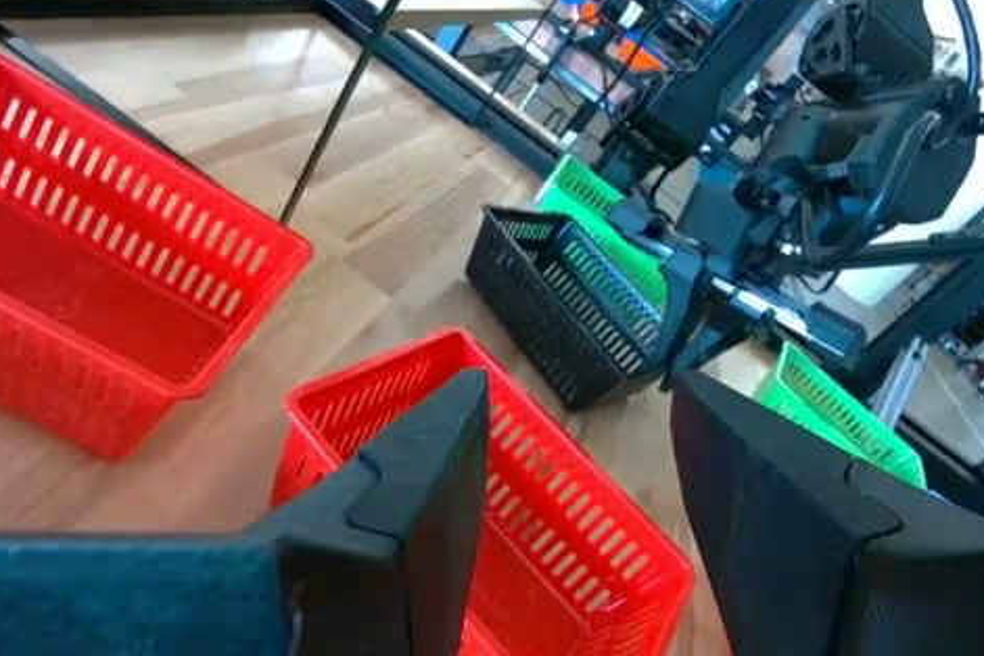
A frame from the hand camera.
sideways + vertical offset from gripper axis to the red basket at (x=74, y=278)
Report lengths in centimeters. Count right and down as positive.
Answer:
-20.3, 3.8
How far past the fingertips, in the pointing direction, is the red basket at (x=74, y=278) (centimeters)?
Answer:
16.9
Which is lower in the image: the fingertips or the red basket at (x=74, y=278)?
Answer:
the fingertips
